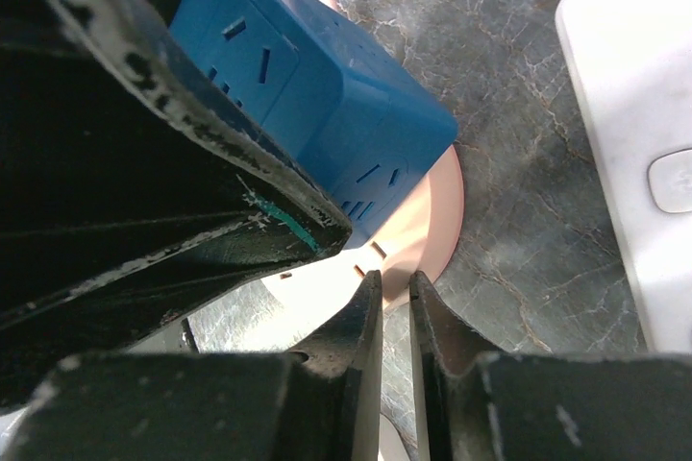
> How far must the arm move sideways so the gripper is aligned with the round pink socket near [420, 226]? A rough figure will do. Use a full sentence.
Seen from the wrist camera, the round pink socket near [420, 226] is offset from the fingertips by 8mm right.
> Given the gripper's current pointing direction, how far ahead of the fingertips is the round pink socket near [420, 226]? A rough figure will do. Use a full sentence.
In the gripper's forward direction, the gap from the tips to the round pink socket near [420, 226] measures 11mm.
